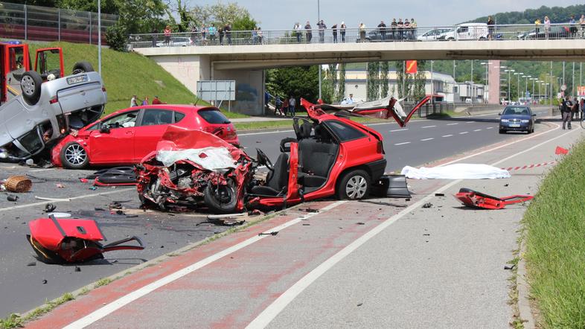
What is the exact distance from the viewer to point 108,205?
12312mm

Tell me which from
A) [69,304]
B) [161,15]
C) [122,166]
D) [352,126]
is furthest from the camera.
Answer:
[161,15]

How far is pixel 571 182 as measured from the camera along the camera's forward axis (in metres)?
11.1

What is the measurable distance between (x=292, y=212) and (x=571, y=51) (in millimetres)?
47310

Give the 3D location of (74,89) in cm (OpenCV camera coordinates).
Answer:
(-525, -180, 1834)

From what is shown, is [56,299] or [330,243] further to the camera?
[330,243]

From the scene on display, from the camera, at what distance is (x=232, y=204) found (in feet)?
37.6

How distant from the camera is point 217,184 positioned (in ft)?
37.0

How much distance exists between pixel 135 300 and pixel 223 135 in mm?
10507

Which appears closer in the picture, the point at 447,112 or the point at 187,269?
the point at 187,269

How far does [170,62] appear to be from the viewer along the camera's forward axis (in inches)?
2323

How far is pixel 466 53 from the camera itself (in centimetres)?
5525

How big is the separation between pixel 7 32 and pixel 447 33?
95.8 feet

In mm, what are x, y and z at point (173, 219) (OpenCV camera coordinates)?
(-1729, 808, 11125)

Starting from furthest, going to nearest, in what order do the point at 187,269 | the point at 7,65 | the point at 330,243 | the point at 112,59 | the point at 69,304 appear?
the point at 112,59, the point at 7,65, the point at 330,243, the point at 187,269, the point at 69,304

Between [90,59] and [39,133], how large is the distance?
3252 centimetres

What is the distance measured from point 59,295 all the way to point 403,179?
26.1 feet

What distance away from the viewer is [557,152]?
2158cm

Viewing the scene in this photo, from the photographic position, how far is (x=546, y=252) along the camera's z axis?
23.2 feet

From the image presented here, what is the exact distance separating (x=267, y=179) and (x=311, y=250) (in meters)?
4.01

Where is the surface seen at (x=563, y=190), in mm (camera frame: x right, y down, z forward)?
(3741, 354, 10531)

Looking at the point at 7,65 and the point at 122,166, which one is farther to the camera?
the point at 7,65

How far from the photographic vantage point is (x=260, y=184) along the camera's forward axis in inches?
489
